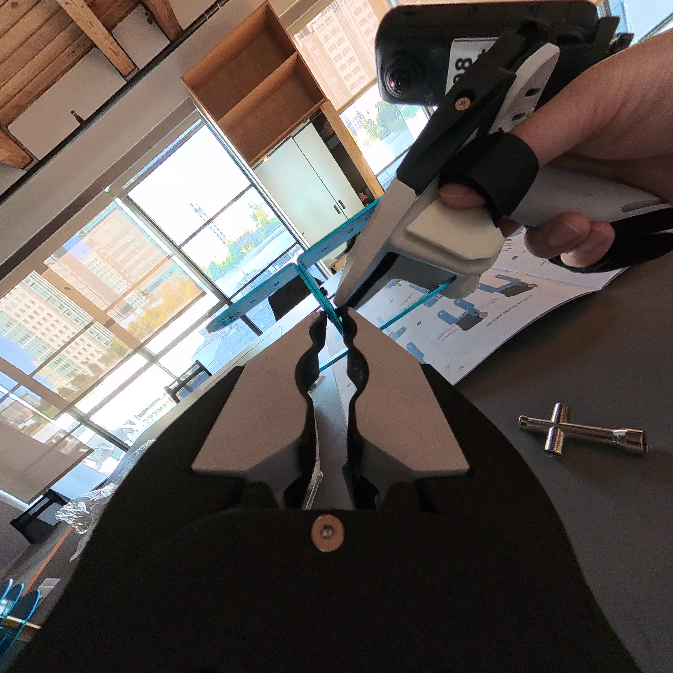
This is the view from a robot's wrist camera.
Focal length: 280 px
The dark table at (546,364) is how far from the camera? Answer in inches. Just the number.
6.9

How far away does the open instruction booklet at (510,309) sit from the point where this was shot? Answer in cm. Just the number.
21.5

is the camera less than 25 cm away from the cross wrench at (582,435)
Yes.

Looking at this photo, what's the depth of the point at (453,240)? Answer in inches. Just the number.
5.0

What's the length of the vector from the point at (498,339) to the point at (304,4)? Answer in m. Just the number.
3.945

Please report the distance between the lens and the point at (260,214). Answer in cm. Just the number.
337.3

